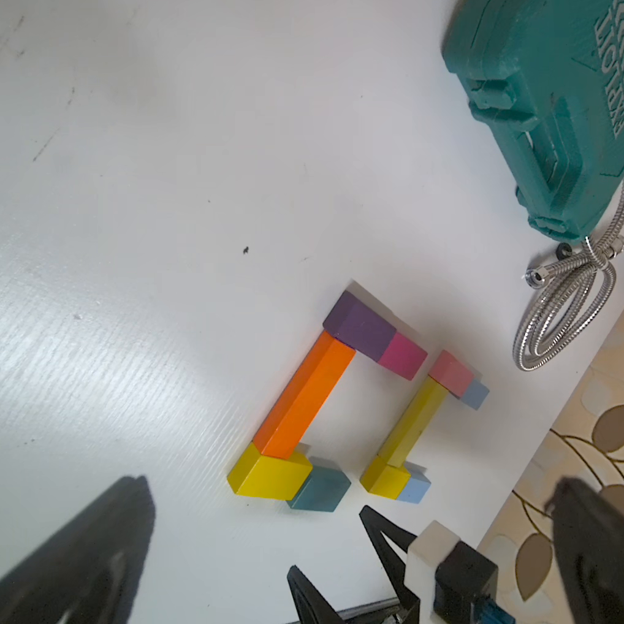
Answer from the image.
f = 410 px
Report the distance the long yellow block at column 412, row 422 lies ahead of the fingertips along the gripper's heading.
228 millimetres.
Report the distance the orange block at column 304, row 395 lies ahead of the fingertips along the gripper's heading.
153 millimetres.
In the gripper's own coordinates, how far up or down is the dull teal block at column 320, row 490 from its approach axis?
Down by 217 millimetres.
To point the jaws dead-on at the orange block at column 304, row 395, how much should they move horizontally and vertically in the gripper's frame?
Left by 33 millimetres; down by 114 millimetres.
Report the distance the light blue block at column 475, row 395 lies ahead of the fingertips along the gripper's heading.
283 millimetres.
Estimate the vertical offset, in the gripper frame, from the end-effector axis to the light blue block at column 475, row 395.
Down by 236 millimetres.
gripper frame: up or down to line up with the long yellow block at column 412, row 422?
Down.
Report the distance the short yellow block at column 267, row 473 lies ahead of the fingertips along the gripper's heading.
133 millimetres.
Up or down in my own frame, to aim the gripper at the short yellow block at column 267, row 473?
Down.
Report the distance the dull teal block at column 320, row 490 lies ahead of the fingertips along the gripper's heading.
160 millimetres.
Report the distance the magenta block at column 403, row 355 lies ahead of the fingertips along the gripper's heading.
208 millimetres.
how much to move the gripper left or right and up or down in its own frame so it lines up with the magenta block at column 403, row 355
Right by 43 millimetres; down by 126 millimetres.
